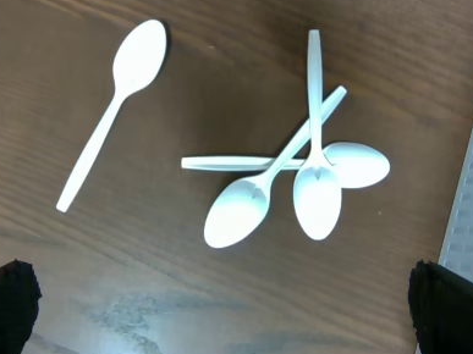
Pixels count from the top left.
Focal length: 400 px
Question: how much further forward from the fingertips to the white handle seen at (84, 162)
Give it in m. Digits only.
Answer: 0.206

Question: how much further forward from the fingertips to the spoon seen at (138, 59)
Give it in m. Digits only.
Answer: 0.249

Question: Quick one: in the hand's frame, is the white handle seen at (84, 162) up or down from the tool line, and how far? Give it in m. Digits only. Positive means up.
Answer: -0.081

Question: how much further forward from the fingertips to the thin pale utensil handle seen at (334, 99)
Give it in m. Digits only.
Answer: 0.242

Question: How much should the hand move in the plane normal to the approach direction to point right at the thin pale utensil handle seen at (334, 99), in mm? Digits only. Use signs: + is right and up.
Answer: (+96, -40)

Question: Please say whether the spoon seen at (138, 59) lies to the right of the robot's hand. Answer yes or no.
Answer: No.

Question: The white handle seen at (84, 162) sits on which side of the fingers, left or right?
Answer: left

